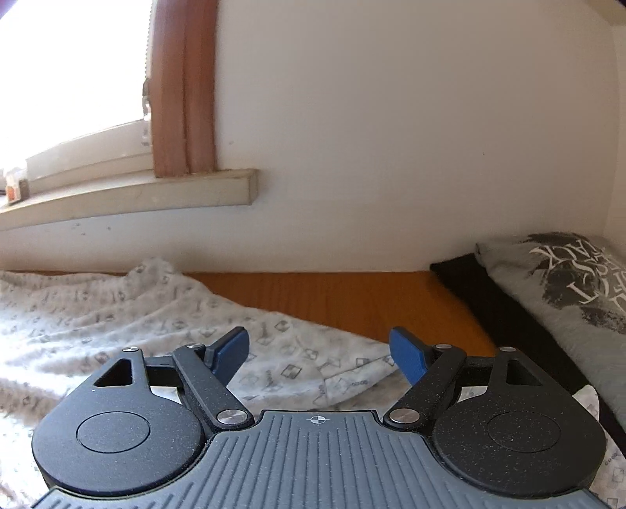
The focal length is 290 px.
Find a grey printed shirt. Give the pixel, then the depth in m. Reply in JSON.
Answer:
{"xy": [567, 282], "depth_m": 0.201}

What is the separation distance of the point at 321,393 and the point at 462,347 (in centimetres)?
12.1

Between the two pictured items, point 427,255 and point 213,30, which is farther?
point 427,255

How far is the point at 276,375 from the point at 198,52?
0.919 feet

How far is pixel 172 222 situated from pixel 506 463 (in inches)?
12.34

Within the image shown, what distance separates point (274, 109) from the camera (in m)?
0.24

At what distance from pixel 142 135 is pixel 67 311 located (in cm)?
23.1

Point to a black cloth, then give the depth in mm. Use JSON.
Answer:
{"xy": [481, 298], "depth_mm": 244}

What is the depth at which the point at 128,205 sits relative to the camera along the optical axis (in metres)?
0.24

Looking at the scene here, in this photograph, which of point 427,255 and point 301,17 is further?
point 427,255

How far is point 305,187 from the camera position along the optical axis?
0.27 meters

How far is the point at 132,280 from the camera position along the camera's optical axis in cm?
24.0

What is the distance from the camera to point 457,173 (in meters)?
0.27

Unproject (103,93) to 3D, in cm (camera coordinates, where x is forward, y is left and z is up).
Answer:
(27.0, 29.0, 23.4)

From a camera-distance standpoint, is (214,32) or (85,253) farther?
(85,253)

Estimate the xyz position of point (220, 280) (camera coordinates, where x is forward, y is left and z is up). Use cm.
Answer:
(28.6, 9.7, -1.5)

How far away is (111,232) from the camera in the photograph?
27.7 centimetres

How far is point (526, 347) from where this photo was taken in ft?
0.59

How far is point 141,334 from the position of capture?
0.19 meters
